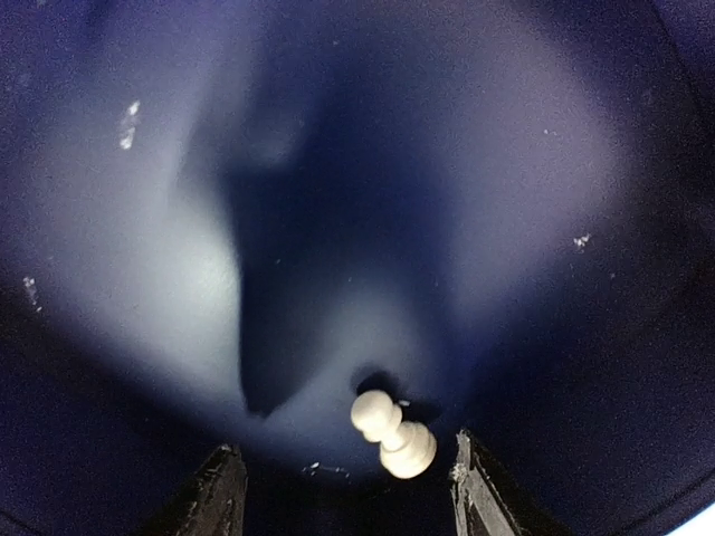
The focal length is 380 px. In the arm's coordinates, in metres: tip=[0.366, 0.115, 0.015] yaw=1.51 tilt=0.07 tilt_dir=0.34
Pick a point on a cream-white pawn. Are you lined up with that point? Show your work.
Cream-white pawn: pixel (408, 446)
Spot straight below the gripper: (345, 420)
Gap right in the picture ≈ 0.017 m
Gap up in the picture ≈ -0.001 m
Picture right, in the arm's axes = (cos(yaw), sin(yaw)) = (cos(1.51), sin(1.51)) = (0.061, 0.998)
Picture up, in the arm's axes = (-sin(yaw), cos(yaw)) = (-0.998, 0.061)
Move = gap right * picture right + gap up * picture up = 0.017 * (0.061, 0.998) + (-0.001) * (-0.998, 0.061) = (0.002, 0.017) m
Goal = tip + move = (0.366, 0.115) + (0.002, 0.017) = (0.368, 0.132) m
Distance to move = sqrt(0.002^2 + 0.017^2) = 0.017 m
Lined up (within 0.02 m)? 0.017 < 0.02, so yes
